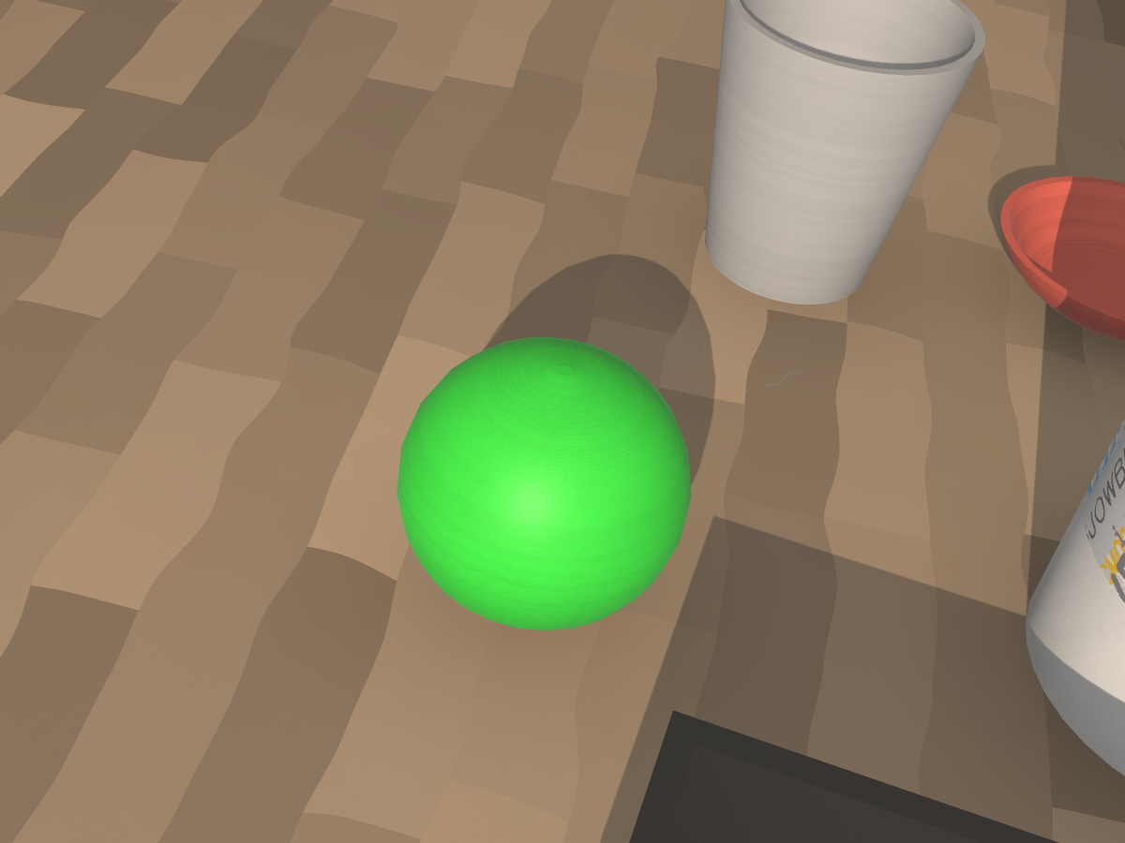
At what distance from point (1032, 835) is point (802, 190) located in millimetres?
223

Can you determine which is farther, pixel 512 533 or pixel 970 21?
pixel 970 21

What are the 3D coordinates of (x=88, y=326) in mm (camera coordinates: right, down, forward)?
(-131, -26, 406)

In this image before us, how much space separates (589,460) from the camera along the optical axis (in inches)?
11.97

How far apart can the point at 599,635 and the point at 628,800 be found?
46 mm

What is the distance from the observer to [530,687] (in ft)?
1.093

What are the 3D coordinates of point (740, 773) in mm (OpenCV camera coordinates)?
(31, 62, 259)

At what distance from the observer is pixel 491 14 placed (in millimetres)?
580

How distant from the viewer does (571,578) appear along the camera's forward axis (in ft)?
1.012

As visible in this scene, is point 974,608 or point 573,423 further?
point 974,608

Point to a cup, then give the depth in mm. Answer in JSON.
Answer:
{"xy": [826, 134], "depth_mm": 412}

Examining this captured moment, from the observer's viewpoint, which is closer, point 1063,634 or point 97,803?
point 97,803

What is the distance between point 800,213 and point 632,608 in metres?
0.143

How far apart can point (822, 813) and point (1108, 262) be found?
0.302 metres

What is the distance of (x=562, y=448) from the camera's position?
0.303 metres

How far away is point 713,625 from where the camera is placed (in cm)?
35.5

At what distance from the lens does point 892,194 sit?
1.428 feet

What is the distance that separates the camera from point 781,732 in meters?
0.333
